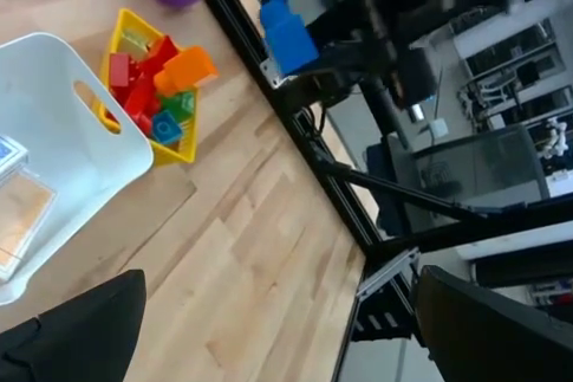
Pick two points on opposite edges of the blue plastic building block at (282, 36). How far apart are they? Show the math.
Actual span ≈ 3.2 cm
Endpoints: (267, 44), (304, 26)
Span in pixels = sqrt((304 - 267)^2 + (44 - 26)^2) = 41 px
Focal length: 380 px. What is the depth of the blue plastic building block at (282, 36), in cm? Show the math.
Depth = focal length * actual span / span in pixels = 380 * 3.2 / 41 = 29.7 cm
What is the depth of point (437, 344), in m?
0.09
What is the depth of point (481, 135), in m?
2.03
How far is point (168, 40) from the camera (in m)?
0.43
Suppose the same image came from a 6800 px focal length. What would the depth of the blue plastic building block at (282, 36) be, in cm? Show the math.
Depth = focal length * actual span / span in pixels = 6800 * 3.2 / 41 = 530.7 cm
